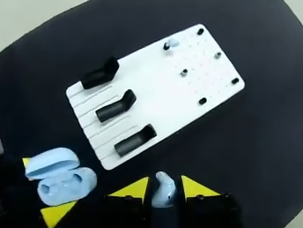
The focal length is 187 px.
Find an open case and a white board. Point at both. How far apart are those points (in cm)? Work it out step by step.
Open case: pixel (62, 179), depth: about 11.8 cm
White board: pixel (190, 87), depth: about 32.5 cm
Difference in the image plane: about 14.9 cm
Depth difference = 32.5 - 11.8 = 20.7 cm
Straight-line distance = sqrt(difference in the image plane^2 + depth difference^2) = sqrt(14.9^2 + 20.7^2) = 25.5 cm
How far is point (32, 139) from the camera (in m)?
0.27
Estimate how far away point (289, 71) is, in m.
0.38
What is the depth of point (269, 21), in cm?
40.8
